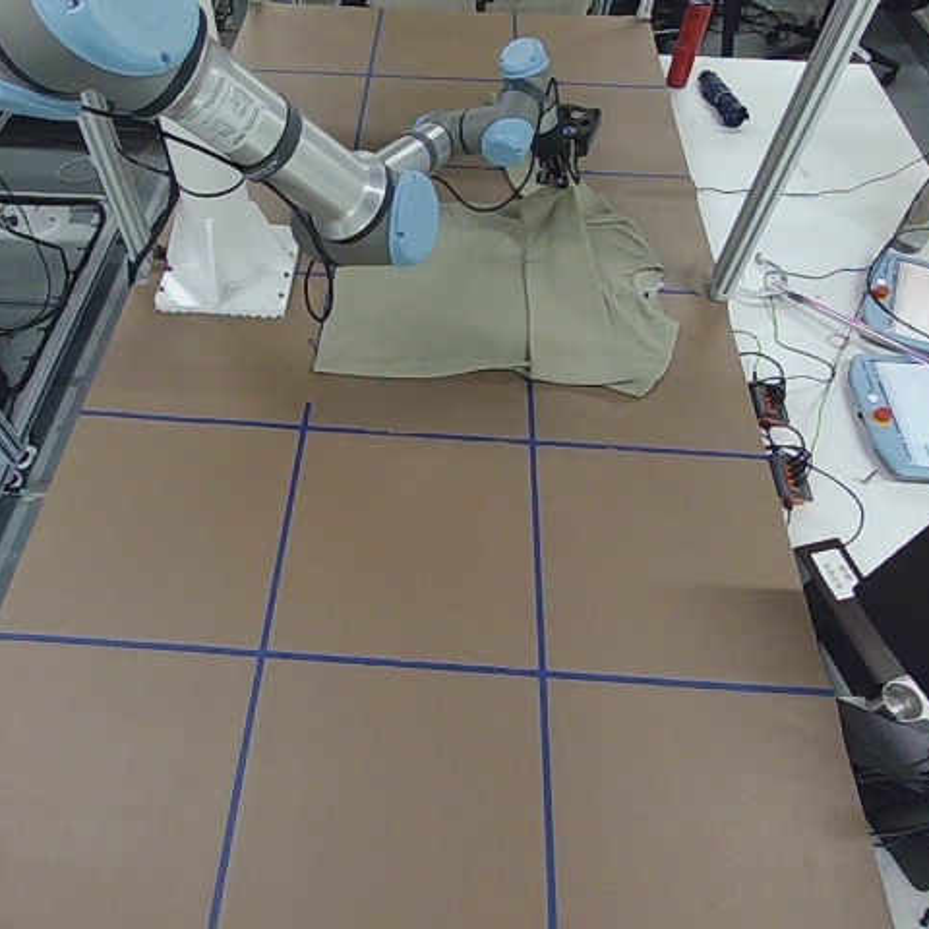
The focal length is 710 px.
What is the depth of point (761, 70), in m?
2.17
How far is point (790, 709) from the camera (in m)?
0.97
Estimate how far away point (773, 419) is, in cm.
136.1
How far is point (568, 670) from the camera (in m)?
1.01
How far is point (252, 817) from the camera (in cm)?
90.0
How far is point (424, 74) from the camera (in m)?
1.95
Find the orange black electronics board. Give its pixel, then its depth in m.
(769, 401), 1.374 m
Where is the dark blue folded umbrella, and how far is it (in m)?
(726, 105), 1.983 m
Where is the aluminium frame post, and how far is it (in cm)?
(837, 43), 103.0 cm
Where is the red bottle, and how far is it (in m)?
(691, 29), 1.978 m
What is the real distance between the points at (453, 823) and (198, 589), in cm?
48.7
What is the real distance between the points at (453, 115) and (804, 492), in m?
0.91
